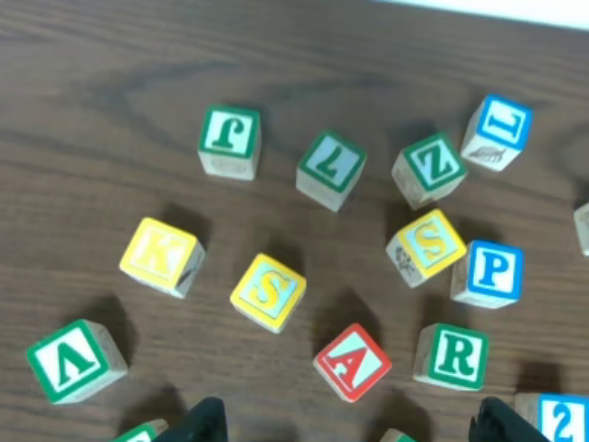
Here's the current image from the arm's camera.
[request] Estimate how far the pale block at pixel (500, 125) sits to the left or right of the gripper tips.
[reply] Right: 9.2 centimetres.
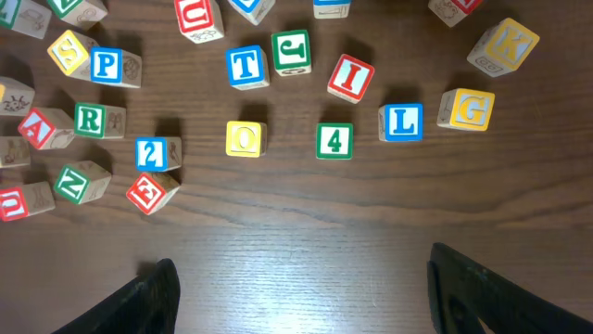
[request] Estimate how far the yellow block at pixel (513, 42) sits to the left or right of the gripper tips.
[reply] Right: 17.0 centimetres.
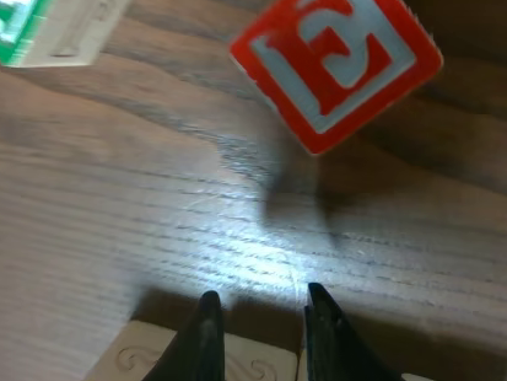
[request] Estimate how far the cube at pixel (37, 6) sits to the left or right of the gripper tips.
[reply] Left: 4.6 centimetres.
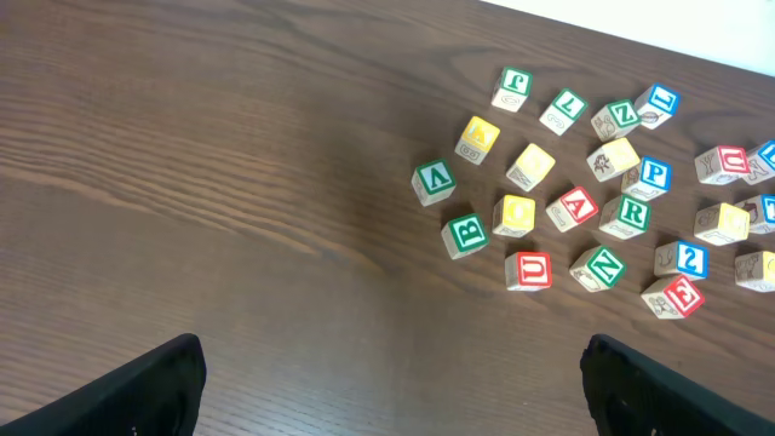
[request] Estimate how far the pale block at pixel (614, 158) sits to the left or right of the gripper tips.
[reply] Right: 22.3 centimetres.
